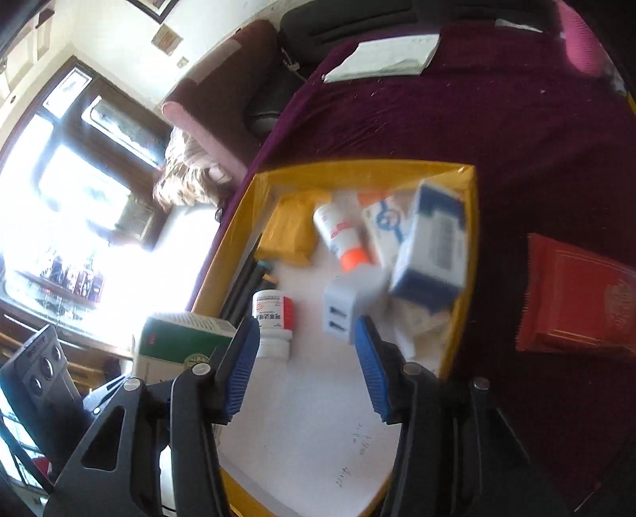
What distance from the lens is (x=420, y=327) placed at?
0.14 meters

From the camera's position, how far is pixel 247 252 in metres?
0.28

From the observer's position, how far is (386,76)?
27.9 centimetres

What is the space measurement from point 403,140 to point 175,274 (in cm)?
214.5

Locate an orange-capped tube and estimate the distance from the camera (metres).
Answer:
[342,239], 0.186 metres

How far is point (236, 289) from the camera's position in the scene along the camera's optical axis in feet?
0.83

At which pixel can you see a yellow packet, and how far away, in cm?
(290, 231), 22.4 cm

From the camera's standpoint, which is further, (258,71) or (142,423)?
(258,71)

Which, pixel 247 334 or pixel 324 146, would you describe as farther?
pixel 324 146

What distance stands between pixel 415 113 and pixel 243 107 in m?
1.20

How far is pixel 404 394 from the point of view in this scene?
6.5 centimetres

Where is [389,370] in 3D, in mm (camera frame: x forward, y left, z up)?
(74, -29, -38)

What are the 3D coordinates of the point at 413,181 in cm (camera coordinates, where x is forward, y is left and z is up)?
(16.9, -8.3, 6.1)

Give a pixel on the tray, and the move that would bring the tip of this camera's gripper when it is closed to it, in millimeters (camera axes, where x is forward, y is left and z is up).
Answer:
[358, 169], offset (64, -43, 113)

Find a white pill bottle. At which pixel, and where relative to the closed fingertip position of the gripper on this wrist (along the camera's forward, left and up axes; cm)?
[273, 318], offset (6.7, 2.7, -1.1)

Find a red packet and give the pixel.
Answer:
[576, 294]

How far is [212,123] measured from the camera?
40.23 inches

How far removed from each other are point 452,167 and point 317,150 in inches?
7.29

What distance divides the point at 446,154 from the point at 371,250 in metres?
0.12

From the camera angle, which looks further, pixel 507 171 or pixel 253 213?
pixel 253 213

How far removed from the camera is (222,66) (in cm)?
93.0

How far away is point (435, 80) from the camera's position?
225mm

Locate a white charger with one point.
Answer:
(344,310)
